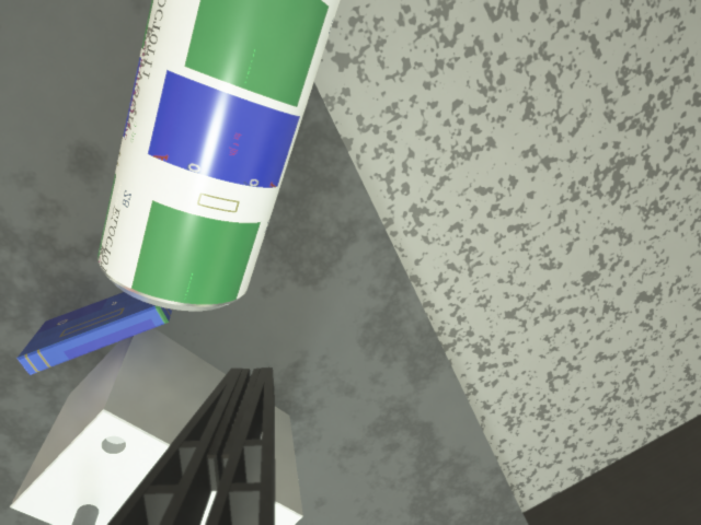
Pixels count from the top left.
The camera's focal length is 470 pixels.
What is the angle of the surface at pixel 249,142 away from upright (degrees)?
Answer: 65 degrees.
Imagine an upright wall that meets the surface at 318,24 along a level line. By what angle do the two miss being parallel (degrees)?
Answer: 38 degrees.
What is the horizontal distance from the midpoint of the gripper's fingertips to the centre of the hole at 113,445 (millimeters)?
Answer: 71 mm.
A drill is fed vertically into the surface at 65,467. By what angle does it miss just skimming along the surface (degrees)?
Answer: 90 degrees.
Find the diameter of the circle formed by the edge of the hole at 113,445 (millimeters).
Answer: 8 mm.
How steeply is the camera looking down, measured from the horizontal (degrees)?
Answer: 65 degrees.
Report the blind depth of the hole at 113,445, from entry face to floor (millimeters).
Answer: 5 mm.
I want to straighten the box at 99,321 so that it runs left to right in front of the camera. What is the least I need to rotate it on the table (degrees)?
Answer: 18 degrees.
